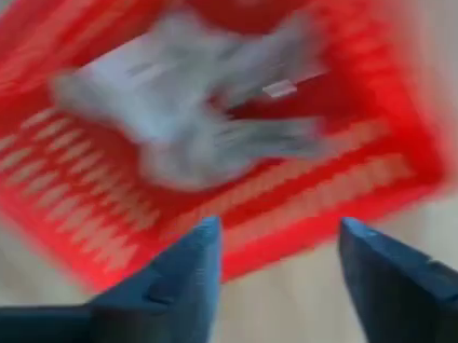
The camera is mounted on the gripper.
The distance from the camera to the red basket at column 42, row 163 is 15.6 cm.
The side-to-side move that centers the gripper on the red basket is 10.4 cm left.
